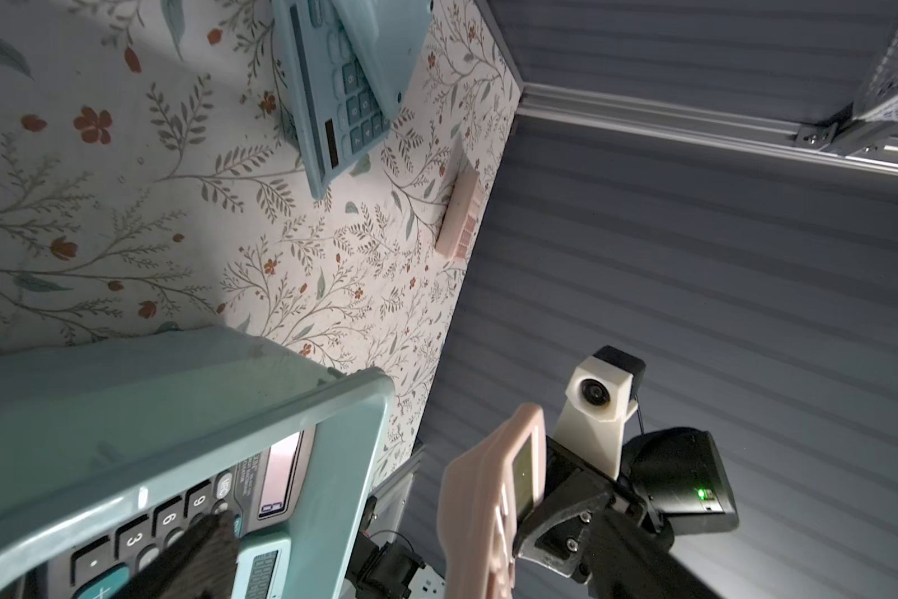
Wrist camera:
(1) Is it an upward or downward move in the gripper's image to point at the calculator at <335, 125>?
Solution: up
(2) The calculator at <335, 125>: left or right of the hand?
Solution: left
(3) Along the direction of approach, how far does the calculator at <335, 125> lie ahead of the tips? Report lengths in cm. No need to be exact. Digits only.
Solution: 26
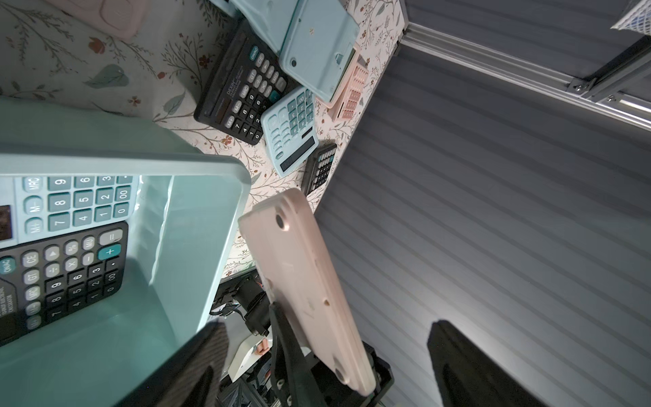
(4) Is it an upward or downward move in the gripper's image to point at the teal calculator at <288, 119>?
Solution: up
(5) The black calculator at <249, 83>: left or right of the hand?
Solution: left
(6) Along the direction of approach, how far does the black calculator at <249, 83> lie ahead of the tips? Report lengths in cm. No need to be exact. Digits only.
Solution: 28
